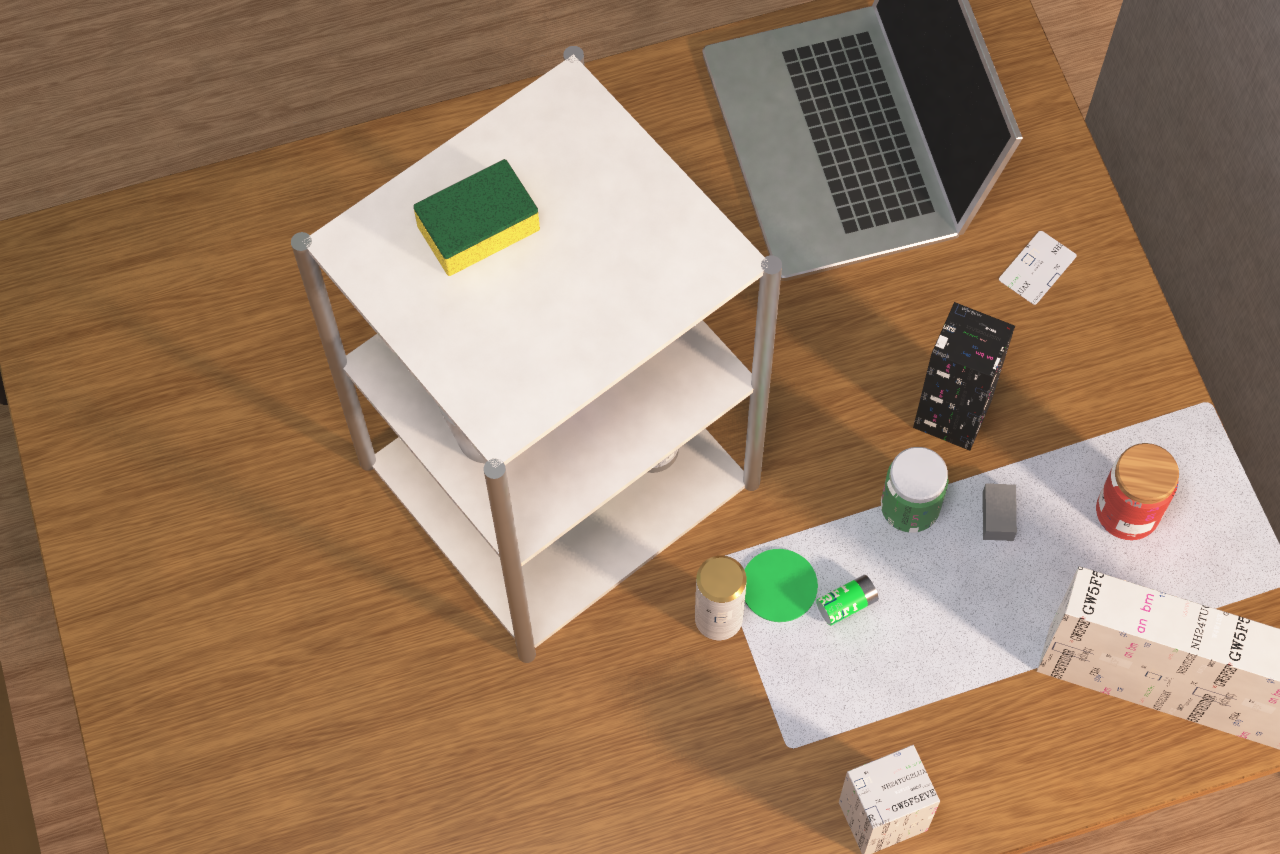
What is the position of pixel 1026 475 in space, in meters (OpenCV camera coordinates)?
(0.439, 0.055, 2.617)

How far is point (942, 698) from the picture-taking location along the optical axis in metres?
2.513

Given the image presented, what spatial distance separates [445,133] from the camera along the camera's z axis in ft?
9.204

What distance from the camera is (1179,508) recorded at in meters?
2.599

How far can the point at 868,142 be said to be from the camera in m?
2.781

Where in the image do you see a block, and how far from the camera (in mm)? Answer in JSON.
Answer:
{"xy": [999, 512], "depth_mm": 2571}

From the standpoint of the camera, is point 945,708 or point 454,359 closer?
point 454,359

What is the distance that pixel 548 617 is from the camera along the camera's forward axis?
254.5 centimetres

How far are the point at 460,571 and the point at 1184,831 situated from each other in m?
1.207

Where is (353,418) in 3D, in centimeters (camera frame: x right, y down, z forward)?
(-31.0, -0.9, 249.3)

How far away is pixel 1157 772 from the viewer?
2478mm

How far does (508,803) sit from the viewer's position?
247.1cm

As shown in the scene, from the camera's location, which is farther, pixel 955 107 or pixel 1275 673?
pixel 955 107

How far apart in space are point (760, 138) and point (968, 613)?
0.641 meters

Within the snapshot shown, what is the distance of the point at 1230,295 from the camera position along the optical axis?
3.062 meters

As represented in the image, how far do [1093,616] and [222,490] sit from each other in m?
0.983

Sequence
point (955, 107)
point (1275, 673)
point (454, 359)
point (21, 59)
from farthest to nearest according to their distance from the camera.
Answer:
1. point (21, 59)
2. point (955, 107)
3. point (1275, 673)
4. point (454, 359)

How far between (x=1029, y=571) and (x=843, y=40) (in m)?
0.715

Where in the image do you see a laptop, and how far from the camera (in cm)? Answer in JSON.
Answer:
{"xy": [864, 130], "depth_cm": 278.7}
